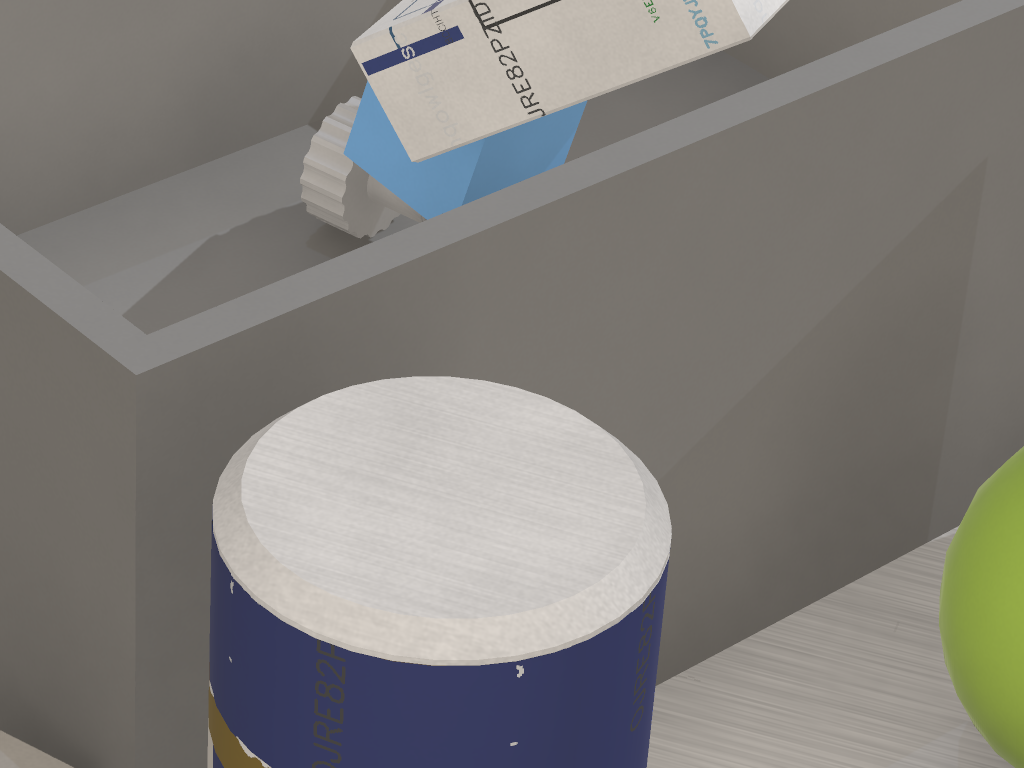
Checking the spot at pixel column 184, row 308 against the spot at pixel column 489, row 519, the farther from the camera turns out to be the spot at pixel column 184, row 308.
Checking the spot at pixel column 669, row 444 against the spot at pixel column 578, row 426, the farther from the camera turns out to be the spot at pixel column 669, row 444.
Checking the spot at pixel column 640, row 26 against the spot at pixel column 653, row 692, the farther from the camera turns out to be the spot at pixel column 640, row 26.
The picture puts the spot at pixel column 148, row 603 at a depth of 57.4 cm.
